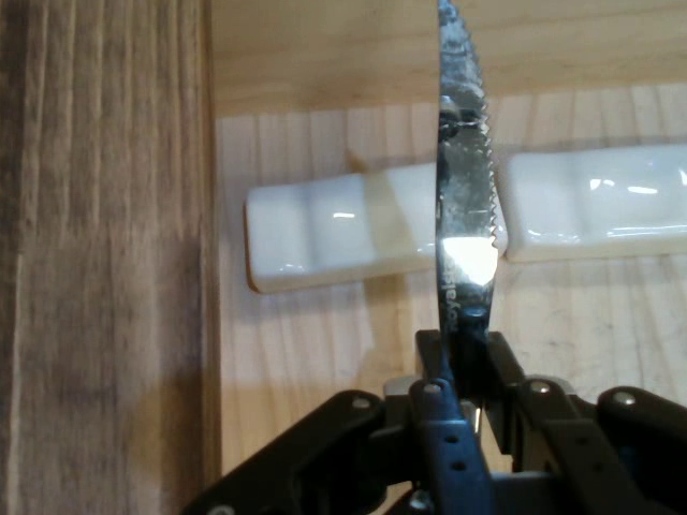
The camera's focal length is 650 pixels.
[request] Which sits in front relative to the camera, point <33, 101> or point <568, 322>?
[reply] point <33, 101>
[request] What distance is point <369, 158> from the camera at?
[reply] approx. 28.7 centimeters
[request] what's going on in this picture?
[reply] a black gripper is holding a serrated knife over a wooden surface with glossy white ceramic pieces on it.
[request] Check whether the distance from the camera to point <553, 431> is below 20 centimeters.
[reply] yes
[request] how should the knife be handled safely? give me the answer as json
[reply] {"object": "knife", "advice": ["keep a firm grip on it", "keep the serrated edge away from people", "move it slowly"]}
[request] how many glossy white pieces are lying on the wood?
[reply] there are two of them.
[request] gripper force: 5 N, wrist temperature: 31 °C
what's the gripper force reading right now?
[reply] the gripper force is 5 N.
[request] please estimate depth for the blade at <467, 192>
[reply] approx. 16.7 centimeters
